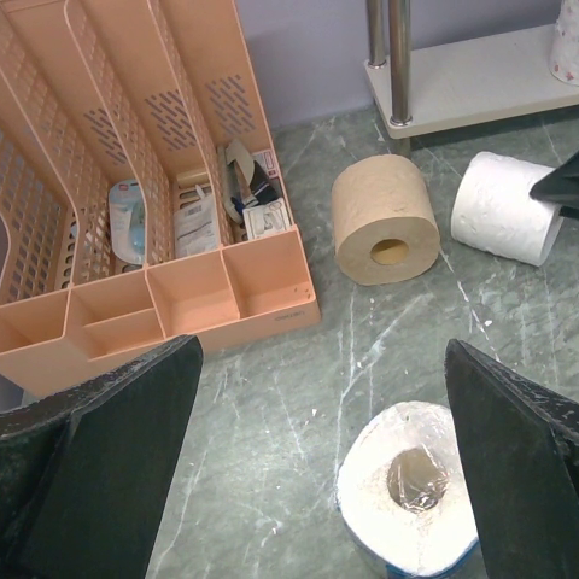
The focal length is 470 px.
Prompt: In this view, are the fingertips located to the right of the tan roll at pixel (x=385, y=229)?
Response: no

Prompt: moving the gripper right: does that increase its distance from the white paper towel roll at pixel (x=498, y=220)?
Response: no

